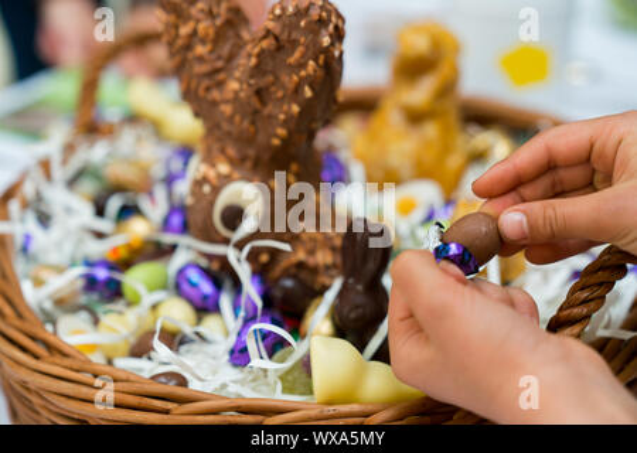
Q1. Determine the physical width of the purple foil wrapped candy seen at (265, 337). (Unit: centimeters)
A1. approx. 2.2 cm

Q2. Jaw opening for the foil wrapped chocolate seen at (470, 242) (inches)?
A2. approx. 0.9 in

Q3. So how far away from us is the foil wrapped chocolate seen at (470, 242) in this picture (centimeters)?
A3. approx. 44.3 cm

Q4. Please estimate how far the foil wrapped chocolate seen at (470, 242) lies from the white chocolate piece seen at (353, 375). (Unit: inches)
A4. approx. 3.4 in

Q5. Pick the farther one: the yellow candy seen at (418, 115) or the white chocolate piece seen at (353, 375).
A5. the yellow candy

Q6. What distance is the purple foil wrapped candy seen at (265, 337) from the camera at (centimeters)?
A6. approx. 50.5 cm

